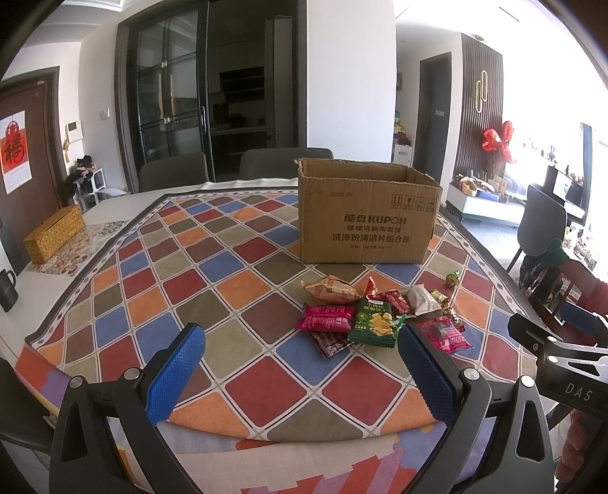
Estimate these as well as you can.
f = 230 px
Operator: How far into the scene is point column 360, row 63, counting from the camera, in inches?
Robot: 41.7
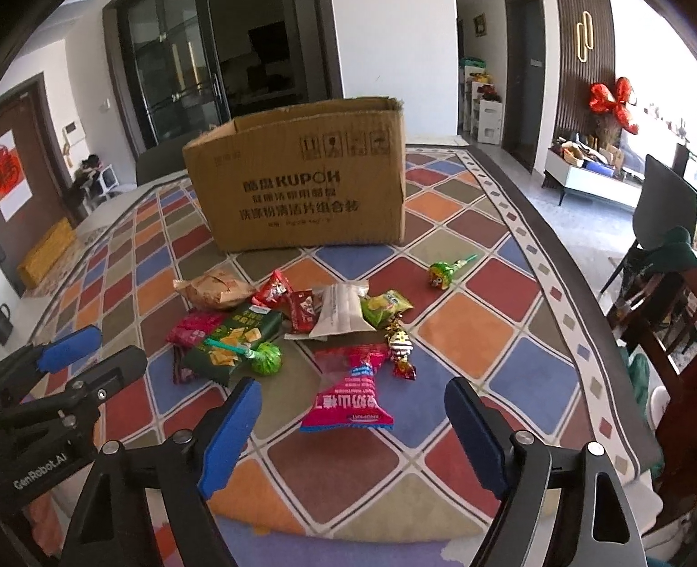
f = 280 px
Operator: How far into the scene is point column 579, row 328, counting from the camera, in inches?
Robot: 7.8
